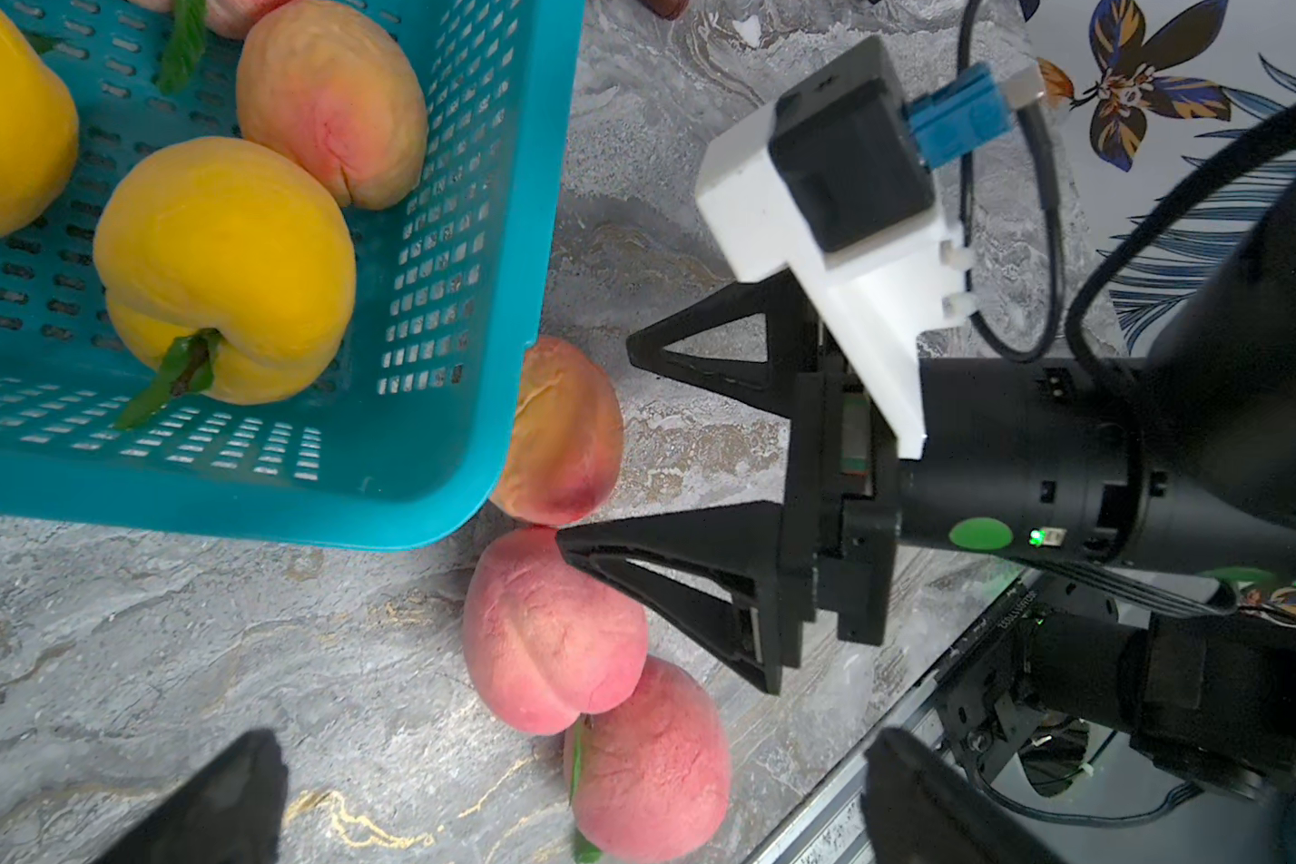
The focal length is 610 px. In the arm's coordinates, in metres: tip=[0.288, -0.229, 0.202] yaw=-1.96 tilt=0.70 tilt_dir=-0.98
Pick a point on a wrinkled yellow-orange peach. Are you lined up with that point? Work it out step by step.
Wrinkled yellow-orange peach: at (566, 445)
Where the gripper would land if lowered vertically: (399, 585)
Offset right in the image ≈ 0.050 m
Offset up in the image ≈ 0.055 m
Image right, in the arm's axes = (cos(yaw), sin(yaw)) = (cos(-1.96), sin(-1.96)) = (-0.379, -0.925)
Image up, in the arm's axes = (-sin(yaw), cos(yaw)) = (0.925, -0.379)
Move = offset right * image right + offset up * image up = 0.050 * (-0.379, -0.925) + 0.055 * (0.925, -0.379) = (0.032, -0.067) m
New position = tip + move = (0.288, -0.229) + (0.032, -0.067) = (0.320, -0.296) m
Distance to move = sqrt(0.032^2 + (-0.067)^2) = 0.074 m
Lined up (within 0.02 m)? 0.074 >= 0.02, so no
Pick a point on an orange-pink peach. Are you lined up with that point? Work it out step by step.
Orange-pink peach: at (554, 638)
Where the gripper would land if lowered vertically: (399, 585)
Offset right in the image ≈ 0.044 m
Offset up in the image ≈ -0.011 m
Image right, in the arm's axes = (cos(yaw), sin(yaw)) = (cos(-1.96), sin(-1.96)) = (-0.379, -0.925)
Image up, in the arm's axes = (-sin(yaw), cos(yaw)) = (0.925, -0.379)
Move = offset right * image right + offset up * image up = 0.044 * (-0.379, -0.925) + (-0.011) * (0.925, -0.379) = (-0.027, -0.037) m
New position = tip + move = (0.288, -0.229) + (-0.027, -0.037) = (0.261, -0.266) m
Distance to move = sqrt((-0.027)^2 + (-0.037)^2) = 0.046 m
Lined up (within 0.02 m)? 0.046 >= 0.02, so no
